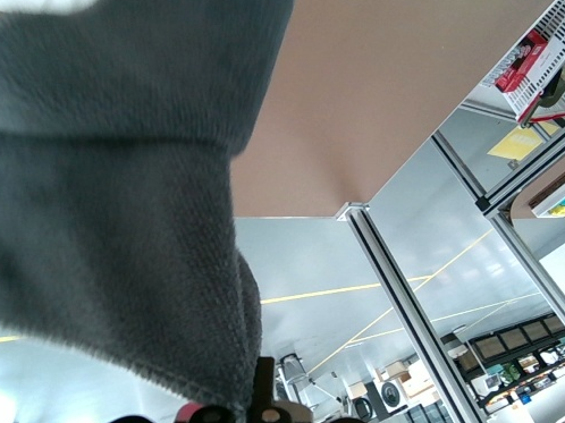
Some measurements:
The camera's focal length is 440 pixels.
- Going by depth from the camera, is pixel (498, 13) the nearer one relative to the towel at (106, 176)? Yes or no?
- no
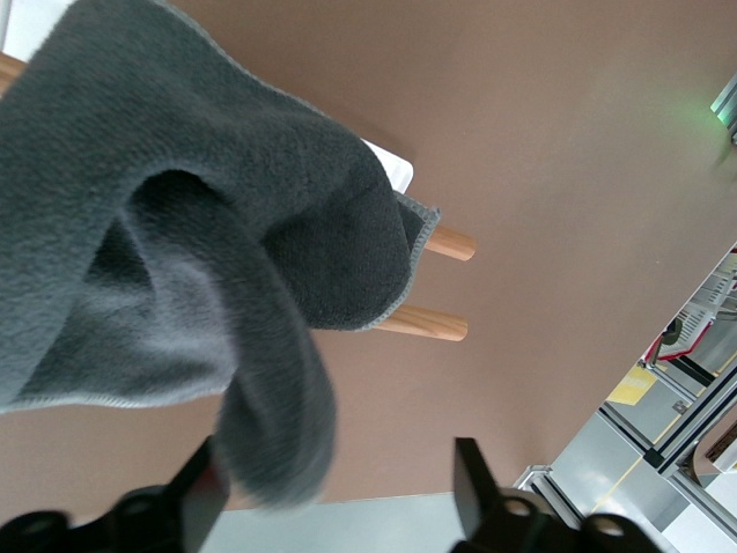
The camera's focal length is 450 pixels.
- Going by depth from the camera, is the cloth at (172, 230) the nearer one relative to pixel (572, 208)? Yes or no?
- yes
